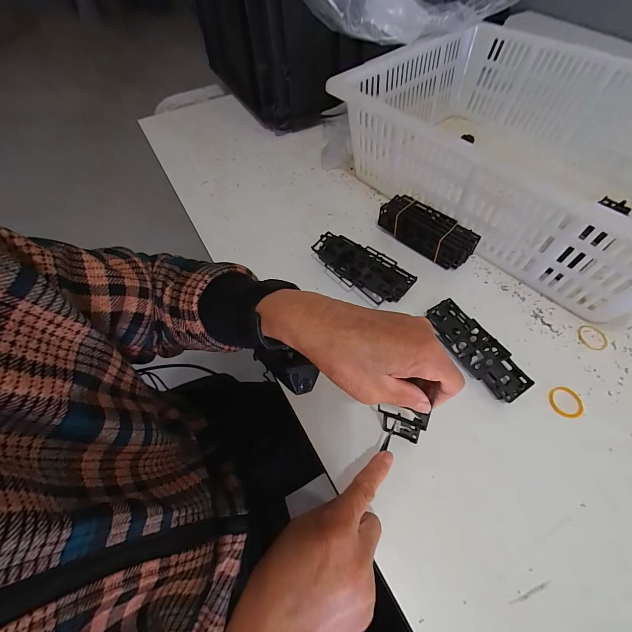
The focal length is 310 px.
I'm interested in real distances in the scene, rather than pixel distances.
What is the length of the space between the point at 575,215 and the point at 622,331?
0.173 metres

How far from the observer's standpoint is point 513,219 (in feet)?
1.153

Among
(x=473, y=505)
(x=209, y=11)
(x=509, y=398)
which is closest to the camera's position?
(x=473, y=505)

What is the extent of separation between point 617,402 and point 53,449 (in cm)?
49.6

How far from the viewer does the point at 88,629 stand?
17.4cm

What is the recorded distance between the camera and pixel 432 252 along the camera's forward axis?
1.394 ft

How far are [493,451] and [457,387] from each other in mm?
139

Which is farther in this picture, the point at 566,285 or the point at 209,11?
the point at 209,11

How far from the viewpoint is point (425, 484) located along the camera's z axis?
281 millimetres

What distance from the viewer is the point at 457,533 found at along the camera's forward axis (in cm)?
26.2

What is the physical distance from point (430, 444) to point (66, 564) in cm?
27.9

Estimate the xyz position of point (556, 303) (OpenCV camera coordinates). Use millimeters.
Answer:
(301, -15, 384)

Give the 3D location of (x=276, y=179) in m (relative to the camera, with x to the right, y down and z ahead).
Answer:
(-0.069, -0.238, 0.533)

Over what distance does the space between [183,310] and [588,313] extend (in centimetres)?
44.8

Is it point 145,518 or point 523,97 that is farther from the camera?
point 523,97

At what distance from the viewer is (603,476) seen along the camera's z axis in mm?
282

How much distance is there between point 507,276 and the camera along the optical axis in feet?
1.346

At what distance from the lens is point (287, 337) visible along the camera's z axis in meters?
0.211

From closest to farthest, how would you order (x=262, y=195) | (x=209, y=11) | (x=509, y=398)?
(x=509, y=398) < (x=262, y=195) < (x=209, y=11)

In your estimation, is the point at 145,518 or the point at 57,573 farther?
the point at 145,518

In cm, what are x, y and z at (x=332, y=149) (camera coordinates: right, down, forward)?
(3.2, -32.0, 58.9)

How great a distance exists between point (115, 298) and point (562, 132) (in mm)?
719

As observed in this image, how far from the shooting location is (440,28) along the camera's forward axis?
512 mm
